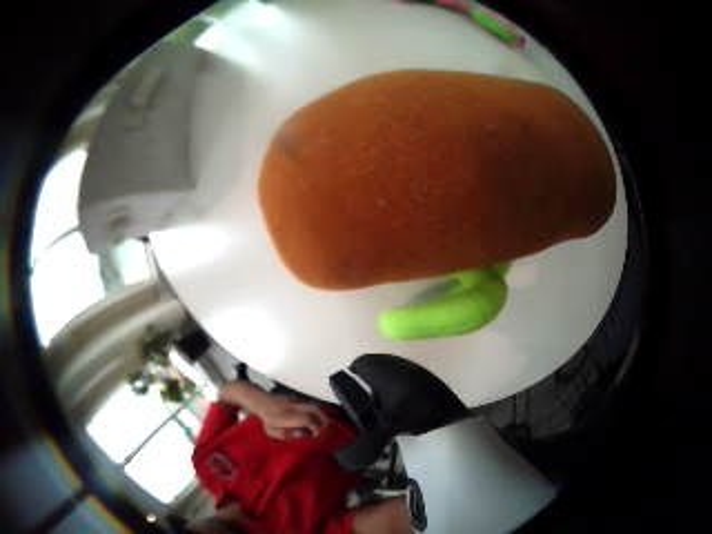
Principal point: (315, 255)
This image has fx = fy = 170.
Of the surface at column 250, row 274 and the surface at column 323, row 310, the more distant from the viewpoint is the surface at column 250, row 274.
From the viewpoint of this photo, the surface at column 339, row 334 is 133 mm away.
The camera depth at the surface at column 259, row 265 is 147 mm.
The estimated distance from the surface at column 185, row 203 to the surface at column 250, row 274 is 118 mm.
The distance from the surface at column 201, row 165 to the surface at column 259, row 265 is 130 mm.
